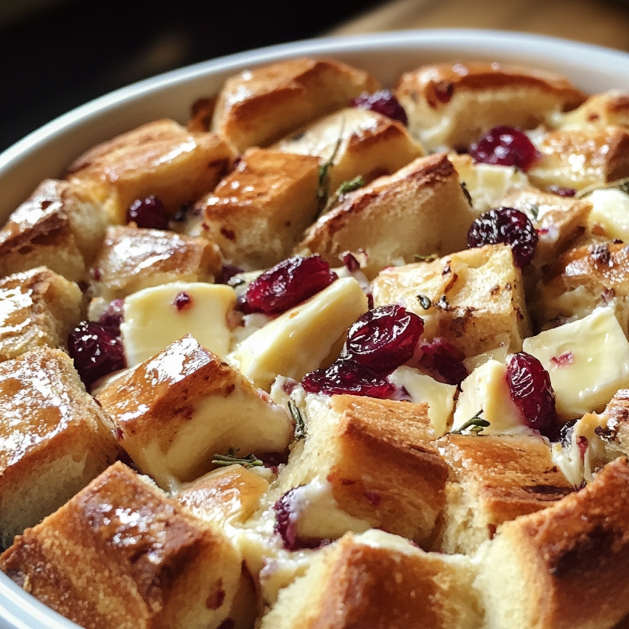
**Question:** Is it the case that the spot at pixel 3,540 is closer to the camera than the golden brown bread crust at 153,167? (Y/N)
**Answer:** Y

**Question:** Need to know the nearer one: the spot at pixel 36,162 or the glazed cranberry at 286,285.
**Answer:** the glazed cranberry at 286,285

**Question:** The toasted bread cube at 191,412 — depth? Report lengths in cm.
**Answer:** roughly 19.5 cm

**Question:** Judging from the image, how far is the glazed cranberry at 286,285 from the white cheese chunk at 301,335? Report lengths in cm.
**Answer:** roughly 1.3 cm

**Question:** what is distance between the toasted bread cube at 191,412 and the spot at pixel 36,162
Report lengths in cm.
**Answer:** roughly 9.2 cm

**Question:** Is distance camera to the white cheese chunk at 301,335 smaller than 8.9 cm? (Y/N)
**Answer:** N

